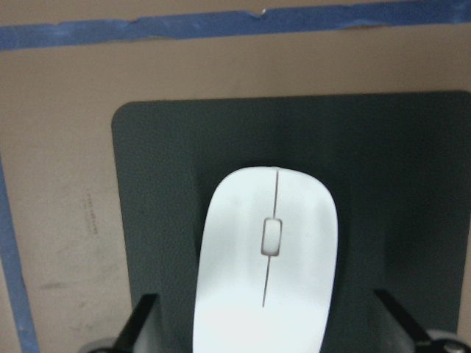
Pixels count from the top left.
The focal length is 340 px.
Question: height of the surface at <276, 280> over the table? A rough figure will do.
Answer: 23 mm.

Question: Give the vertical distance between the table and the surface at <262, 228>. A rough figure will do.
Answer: 21 mm.

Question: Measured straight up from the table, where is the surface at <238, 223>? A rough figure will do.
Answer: 20 mm.

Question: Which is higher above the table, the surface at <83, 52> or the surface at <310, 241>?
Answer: The surface at <310, 241>.

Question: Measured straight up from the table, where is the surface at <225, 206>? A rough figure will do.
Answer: 19 mm.

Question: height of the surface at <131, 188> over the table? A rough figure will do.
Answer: 0 mm.

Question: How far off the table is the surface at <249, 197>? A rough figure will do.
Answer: 18 mm.

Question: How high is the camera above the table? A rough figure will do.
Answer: 154 mm.

